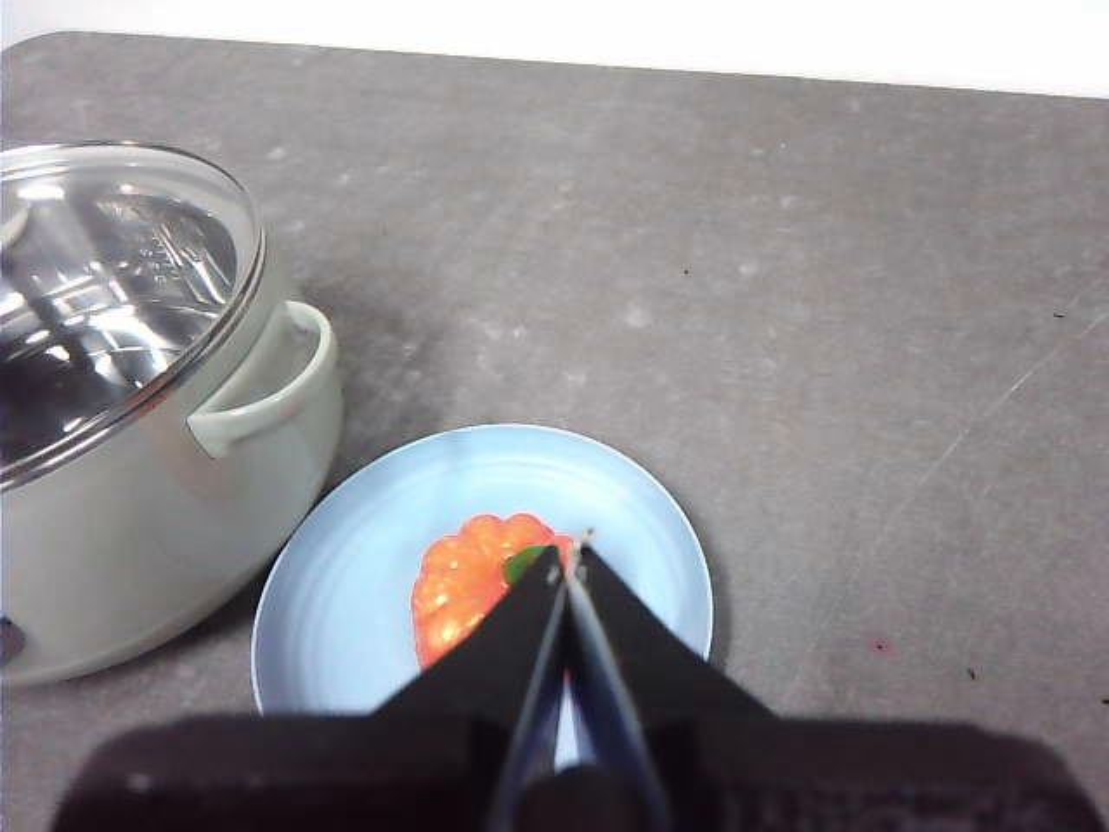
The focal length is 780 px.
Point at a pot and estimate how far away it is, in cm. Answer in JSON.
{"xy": [170, 399], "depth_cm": 29.1}
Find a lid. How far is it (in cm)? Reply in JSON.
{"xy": [129, 241], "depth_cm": 41.4}
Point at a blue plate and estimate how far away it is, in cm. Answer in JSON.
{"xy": [333, 650], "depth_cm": 35.6}
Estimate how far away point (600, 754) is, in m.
0.10
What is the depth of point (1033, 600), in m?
0.35
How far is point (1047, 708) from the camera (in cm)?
32.1
